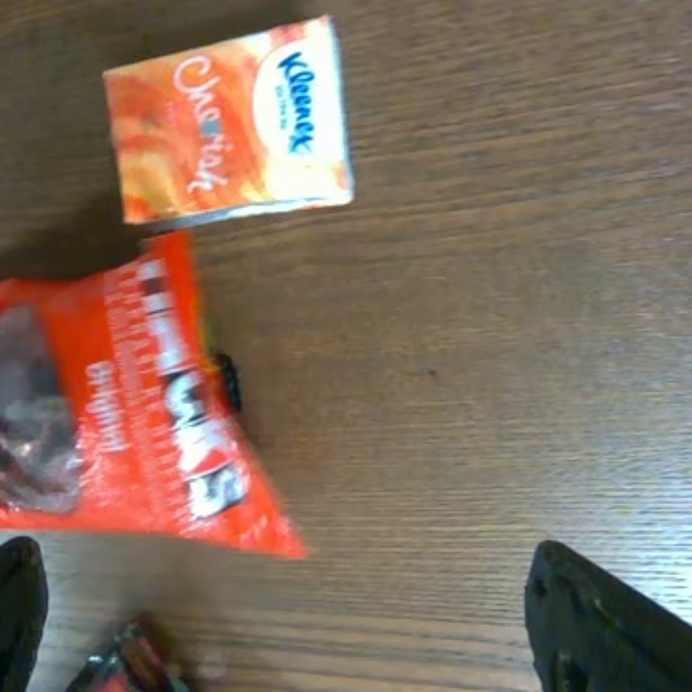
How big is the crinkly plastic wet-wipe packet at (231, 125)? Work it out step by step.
Real size ≈ 7.6 cm
Edges: (113, 143), (343, 109)
Size in pixels = √((343 − 113)² + (143 − 109)²) = 232 px
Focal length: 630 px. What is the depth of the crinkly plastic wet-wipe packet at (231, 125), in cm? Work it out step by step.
Distance from the camera = focal length × real size / size in pixels = 630 × 7.6 / 232 = 20.6 cm
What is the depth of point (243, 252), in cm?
22.9
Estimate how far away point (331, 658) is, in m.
0.249
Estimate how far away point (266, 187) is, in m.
0.192
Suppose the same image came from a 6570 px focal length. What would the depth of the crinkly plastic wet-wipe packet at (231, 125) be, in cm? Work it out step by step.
Distance from the camera = focal length × real size / size in pixels = 6570 × 7.6 / 232 = 215.2 cm
